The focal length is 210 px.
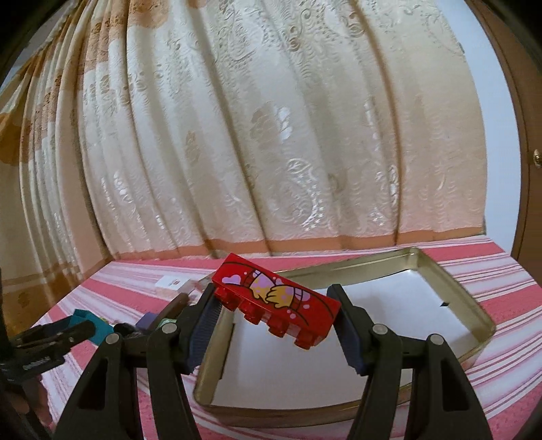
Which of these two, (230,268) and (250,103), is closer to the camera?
(230,268)

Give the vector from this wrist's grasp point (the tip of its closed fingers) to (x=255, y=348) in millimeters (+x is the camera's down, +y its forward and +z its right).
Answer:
(99, 89, -22)

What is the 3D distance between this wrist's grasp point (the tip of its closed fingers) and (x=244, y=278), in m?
0.039

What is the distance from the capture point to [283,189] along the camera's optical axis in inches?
15.11

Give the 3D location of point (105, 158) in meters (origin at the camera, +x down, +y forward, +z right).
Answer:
(-0.221, 0.438, -0.500)

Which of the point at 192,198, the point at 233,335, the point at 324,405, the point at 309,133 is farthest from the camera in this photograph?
the point at 192,198

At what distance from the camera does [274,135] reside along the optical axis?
1.122 ft

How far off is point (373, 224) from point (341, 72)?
11.47 inches

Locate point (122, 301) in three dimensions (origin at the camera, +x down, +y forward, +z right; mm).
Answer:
(152, 354, -334)

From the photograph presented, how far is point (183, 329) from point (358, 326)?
72 millimetres

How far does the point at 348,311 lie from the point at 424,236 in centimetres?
38.6

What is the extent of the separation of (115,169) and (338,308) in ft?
2.118

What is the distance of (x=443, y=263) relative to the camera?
27.8 centimetres

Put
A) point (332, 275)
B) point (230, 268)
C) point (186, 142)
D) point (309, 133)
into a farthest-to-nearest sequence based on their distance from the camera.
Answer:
point (186, 142) > point (309, 133) > point (332, 275) > point (230, 268)

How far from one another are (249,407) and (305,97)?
0.438 metres

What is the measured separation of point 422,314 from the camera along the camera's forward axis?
194mm

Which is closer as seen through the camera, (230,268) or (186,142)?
(230,268)

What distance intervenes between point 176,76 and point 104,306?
1.819 feet

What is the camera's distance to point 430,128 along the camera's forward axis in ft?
0.835

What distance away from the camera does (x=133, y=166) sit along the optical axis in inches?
16.24

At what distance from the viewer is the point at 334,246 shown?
412 mm

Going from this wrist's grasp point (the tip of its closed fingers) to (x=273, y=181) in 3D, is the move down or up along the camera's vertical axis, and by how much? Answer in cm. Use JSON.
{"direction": "up", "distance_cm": 13.5}

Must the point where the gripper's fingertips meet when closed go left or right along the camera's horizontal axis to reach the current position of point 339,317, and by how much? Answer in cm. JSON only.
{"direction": "right", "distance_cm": 3.0}

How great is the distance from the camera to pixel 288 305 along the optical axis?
0.087 m

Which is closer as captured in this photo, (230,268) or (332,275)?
(230,268)

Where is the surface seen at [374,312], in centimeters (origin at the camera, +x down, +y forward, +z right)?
(10.1, 22.9, 12.9)

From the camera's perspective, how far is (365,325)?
0.249 feet
